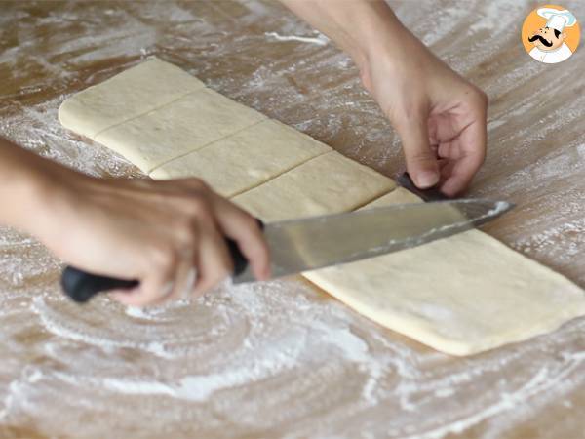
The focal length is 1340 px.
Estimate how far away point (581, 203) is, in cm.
105.0
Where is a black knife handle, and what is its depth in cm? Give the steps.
Pixel: (98, 283)
Edges: (63, 289), (262, 228)
Size in the image = √((262 - 63)² + (289 - 228)²) = 208 px
Actual size ≈ 12.4 cm
Distance = focal length × actual size / size in the image = 1340 × 12.4 / 208 = 79.9 cm
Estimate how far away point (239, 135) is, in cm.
112.2
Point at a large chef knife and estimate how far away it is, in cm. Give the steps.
Pixel: (331, 238)
Edges: (65, 289), (510, 207)
Size in the image = √((510 - 65)² + (289 - 207)²) = 452 px
Actual size ≈ 31.1 cm
Distance = focal length × actual size / size in the image = 1340 × 31.1 / 452 = 92.2 cm
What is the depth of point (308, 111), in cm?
118.7
